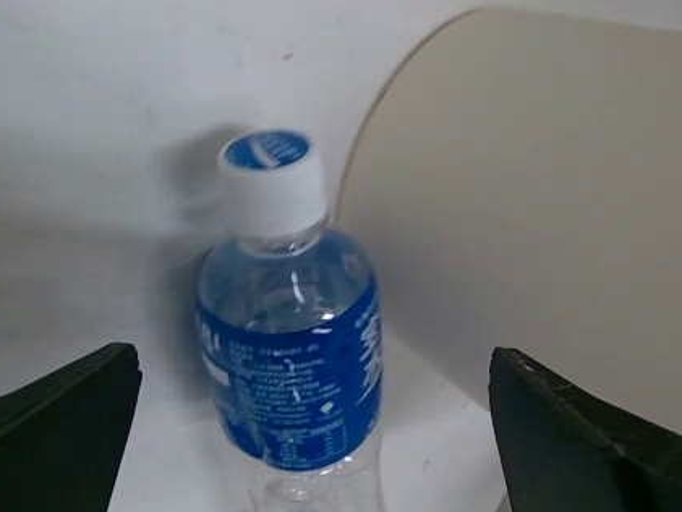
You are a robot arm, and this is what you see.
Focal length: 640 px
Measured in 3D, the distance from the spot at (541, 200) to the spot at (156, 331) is 14 cm.
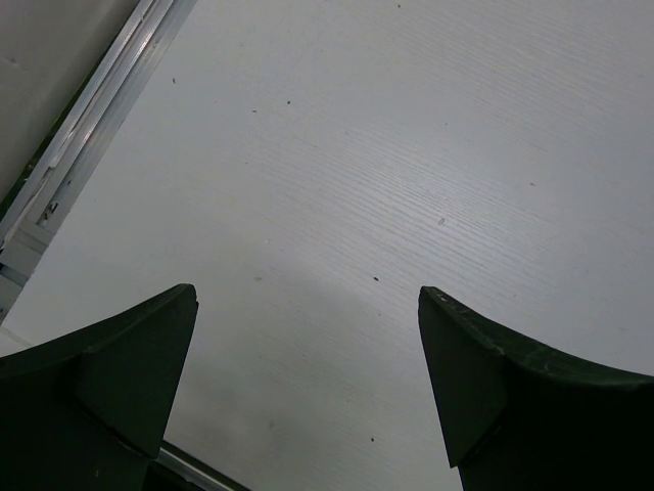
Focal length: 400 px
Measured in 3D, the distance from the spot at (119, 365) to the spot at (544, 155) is 32 cm.
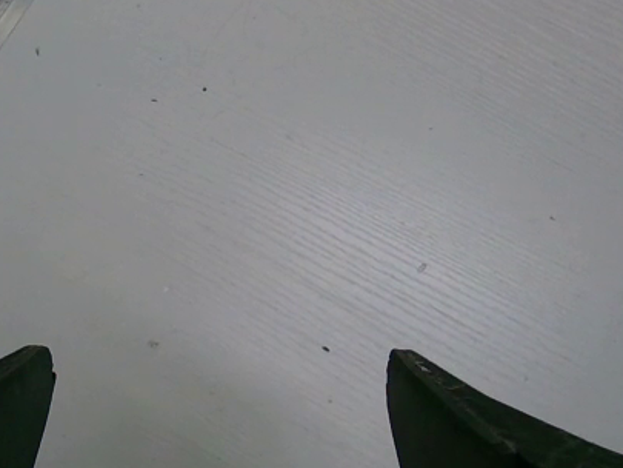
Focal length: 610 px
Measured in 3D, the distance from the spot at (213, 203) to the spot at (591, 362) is 21 cm.
